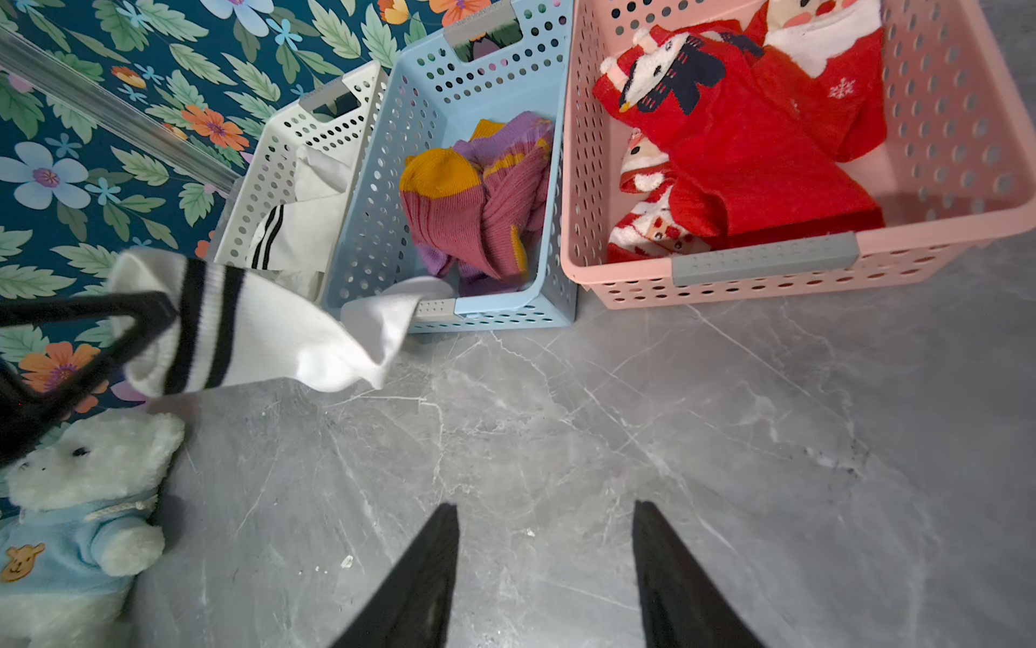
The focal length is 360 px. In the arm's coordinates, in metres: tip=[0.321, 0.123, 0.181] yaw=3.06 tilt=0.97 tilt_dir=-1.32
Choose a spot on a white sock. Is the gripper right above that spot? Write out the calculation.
White sock: pixel (268, 336)
Spot straight below the gripper: (648, 507)
Error right in the image ≈ -0.189 m
Error up in the image ≈ 0.085 m
Image right, in the arm's axes = (cos(yaw), sin(yaw)) = (cos(3.06), sin(3.06)) = (-0.997, 0.082)
Image up, in the arm's axes = (-sin(yaw), cos(yaw)) = (-0.082, -0.997)
Move = error right × image right + error up × image up = -0.189 × (-0.997, 0.082) + 0.085 × (-0.082, -0.997) = (0.181, -0.100) m
New position = tip + move = (0.321, 0.123) + (0.181, -0.100) = (0.502, 0.023) m
Distance to move = √(0.181² + (-0.100)²) = 0.207 m
Lined up (within 0.02 m)? 0.207 ≥ 0.02, so no
